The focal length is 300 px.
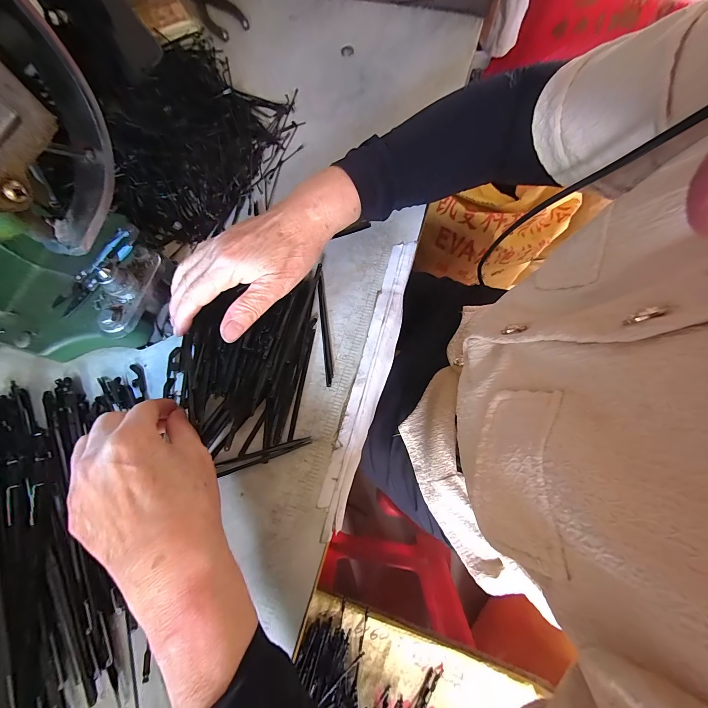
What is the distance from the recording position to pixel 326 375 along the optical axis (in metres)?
0.27

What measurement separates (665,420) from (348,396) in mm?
190

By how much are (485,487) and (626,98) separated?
0.26 meters

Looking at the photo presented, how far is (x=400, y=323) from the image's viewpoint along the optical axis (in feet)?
0.93

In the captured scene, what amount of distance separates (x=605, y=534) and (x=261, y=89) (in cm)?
51.1

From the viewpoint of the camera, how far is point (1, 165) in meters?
0.14

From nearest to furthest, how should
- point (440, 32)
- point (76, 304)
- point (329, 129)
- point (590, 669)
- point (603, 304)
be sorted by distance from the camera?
1. point (590, 669)
2. point (603, 304)
3. point (76, 304)
4. point (329, 129)
5. point (440, 32)

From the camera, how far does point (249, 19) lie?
0.41 metres

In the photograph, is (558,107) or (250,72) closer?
(558,107)

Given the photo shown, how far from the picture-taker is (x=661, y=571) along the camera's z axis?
10.2cm

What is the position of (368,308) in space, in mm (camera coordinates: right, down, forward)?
(13, -42, 284)

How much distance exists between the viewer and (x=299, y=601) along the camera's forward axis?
220 mm

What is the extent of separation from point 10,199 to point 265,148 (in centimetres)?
25.5

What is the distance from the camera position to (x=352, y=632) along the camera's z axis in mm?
395

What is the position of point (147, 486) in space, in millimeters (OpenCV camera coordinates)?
(-114, 73, 167)

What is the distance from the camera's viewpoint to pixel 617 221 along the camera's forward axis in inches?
7.28

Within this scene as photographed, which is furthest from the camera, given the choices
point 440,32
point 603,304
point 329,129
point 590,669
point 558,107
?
point 440,32

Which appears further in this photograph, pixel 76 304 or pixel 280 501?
pixel 76 304

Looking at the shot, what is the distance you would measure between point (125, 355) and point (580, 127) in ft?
1.34

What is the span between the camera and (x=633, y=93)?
0.19m

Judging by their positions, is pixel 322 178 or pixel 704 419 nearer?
pixel 704 419

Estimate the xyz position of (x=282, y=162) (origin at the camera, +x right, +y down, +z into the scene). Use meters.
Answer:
(-0.078, -0.211, 0.335)

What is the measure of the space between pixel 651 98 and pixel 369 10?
1.386ft
